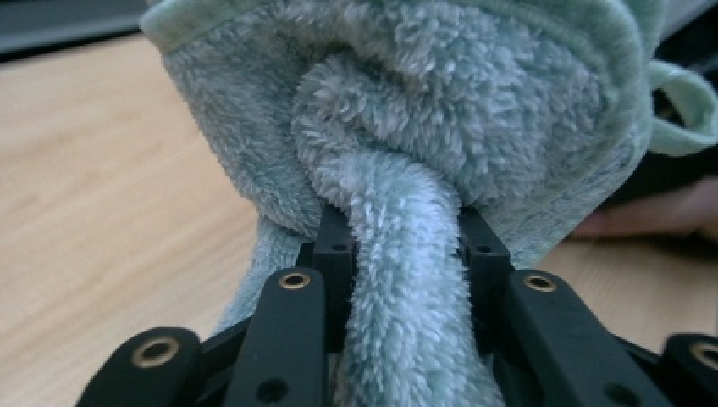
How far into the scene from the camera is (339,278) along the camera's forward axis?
79 millimetres

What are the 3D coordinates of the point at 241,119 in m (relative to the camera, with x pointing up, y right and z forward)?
(0.023, -0.032, 0.098)

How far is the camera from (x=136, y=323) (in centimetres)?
17.9

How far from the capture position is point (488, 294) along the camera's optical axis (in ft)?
0.25

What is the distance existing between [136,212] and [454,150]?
220 mm

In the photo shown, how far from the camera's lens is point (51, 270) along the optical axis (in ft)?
0.65

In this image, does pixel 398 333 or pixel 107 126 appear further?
pixel 107 126

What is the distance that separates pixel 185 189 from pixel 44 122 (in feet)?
0.53

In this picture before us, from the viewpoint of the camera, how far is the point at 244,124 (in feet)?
0.33

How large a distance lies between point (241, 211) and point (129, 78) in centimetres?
23.9

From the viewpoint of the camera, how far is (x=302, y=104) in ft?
0.32

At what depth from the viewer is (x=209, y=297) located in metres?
0.19

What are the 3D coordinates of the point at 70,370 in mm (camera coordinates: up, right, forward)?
(-74, -128, 161)

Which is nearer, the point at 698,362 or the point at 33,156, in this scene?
the point at 698,362

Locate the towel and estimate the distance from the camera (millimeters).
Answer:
(441, 109), 88 millimeters

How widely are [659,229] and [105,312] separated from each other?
0.30 metres

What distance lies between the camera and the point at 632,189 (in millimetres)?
195

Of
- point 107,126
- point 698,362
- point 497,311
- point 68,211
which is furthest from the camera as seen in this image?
point 107,126
